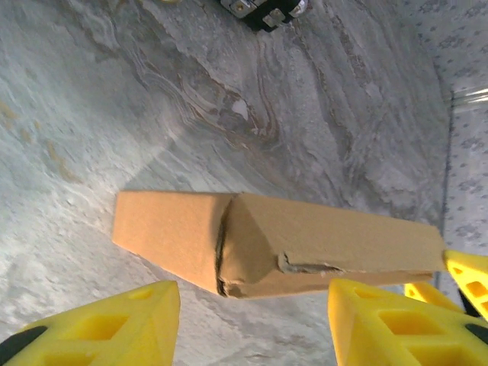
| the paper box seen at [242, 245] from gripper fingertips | 2.0 cm. |
